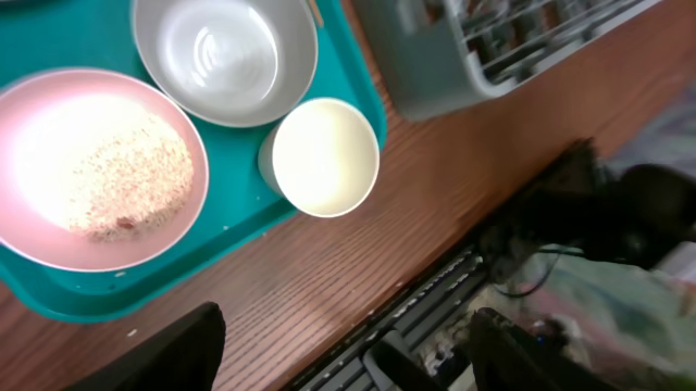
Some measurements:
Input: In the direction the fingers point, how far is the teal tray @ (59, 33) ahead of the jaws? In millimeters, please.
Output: 183 millimeters
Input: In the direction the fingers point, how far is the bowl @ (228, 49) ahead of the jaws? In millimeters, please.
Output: 224 millimeters
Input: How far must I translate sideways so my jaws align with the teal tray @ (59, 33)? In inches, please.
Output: 7.5 inches left
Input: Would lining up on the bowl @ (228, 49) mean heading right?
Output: no
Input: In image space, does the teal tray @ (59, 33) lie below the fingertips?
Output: no
